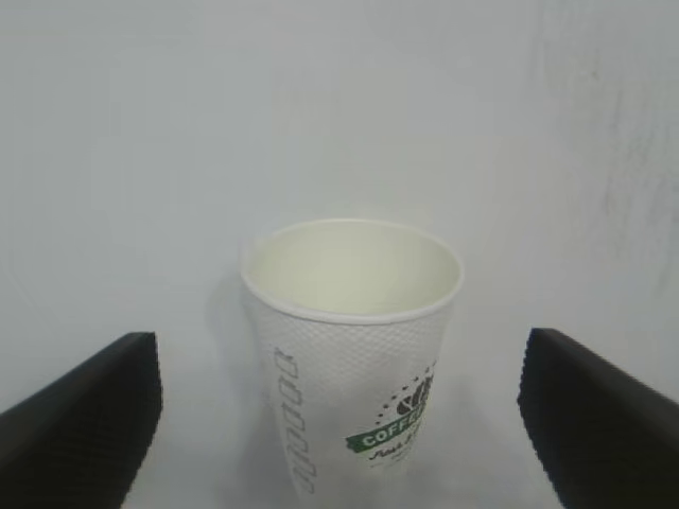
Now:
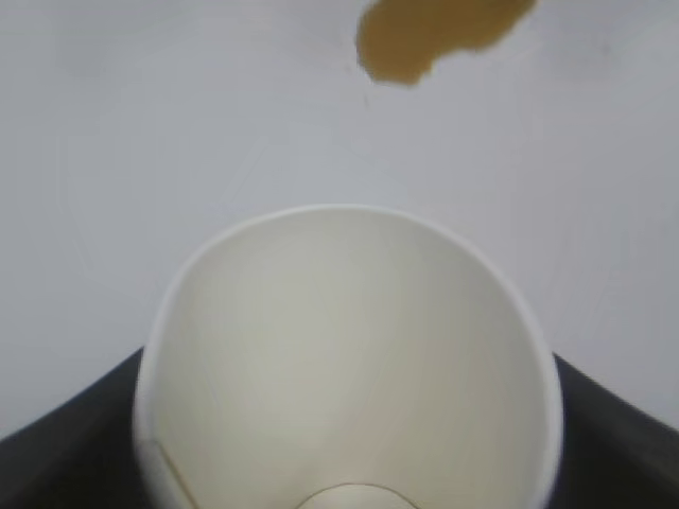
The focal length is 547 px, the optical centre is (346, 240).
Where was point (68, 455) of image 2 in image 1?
on the gripper
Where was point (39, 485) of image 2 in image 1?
on the gripper
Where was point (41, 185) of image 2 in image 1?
out of view
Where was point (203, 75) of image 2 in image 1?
out of view
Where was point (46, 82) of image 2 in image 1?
out of view
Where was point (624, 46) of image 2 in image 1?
out of view
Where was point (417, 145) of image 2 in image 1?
out of view
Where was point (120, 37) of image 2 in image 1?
out of view
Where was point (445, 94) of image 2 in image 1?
out of view
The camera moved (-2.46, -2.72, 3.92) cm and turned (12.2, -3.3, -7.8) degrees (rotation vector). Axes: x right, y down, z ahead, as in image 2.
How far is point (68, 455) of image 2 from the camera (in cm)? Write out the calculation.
Same point in image 1: it moves with the camera, so can't triangulate
Depth ≈ 7.3 cm
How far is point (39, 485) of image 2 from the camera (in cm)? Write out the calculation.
Same point in image 1: it moves with the camera, so can't triangulate
Depth ≈ 6.5 cm
